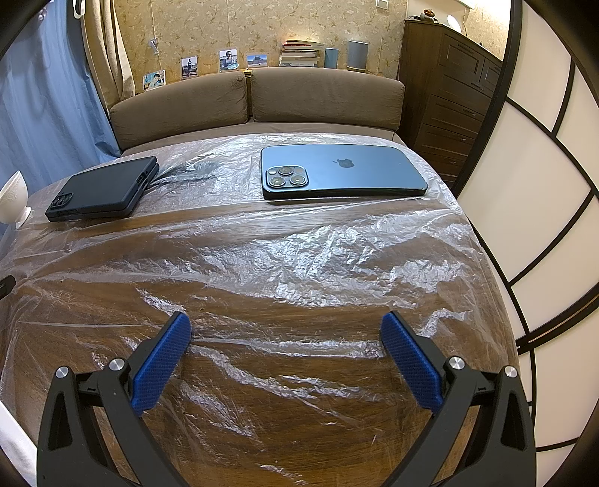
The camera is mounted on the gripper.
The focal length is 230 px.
Find the depth of the spot at pixel x=207, y=189. Tell me briefly.

Looks like 166 millimetres.

Kindly provide the distance between the spot at pixel x=279, y=111 and the spot at pixel x=207, y=189. Tell me briefly.

Close to 1202 millimetres.

distance camera the spot at pixel x=294, y=79
Tell me briefly.

Around 987 millimetres.

Estimate the true distance between the spot at pixel x=440, y=128 and the spot at pixel x=294, y=79. Tell me briefly.

It comes to 923 millimetres.

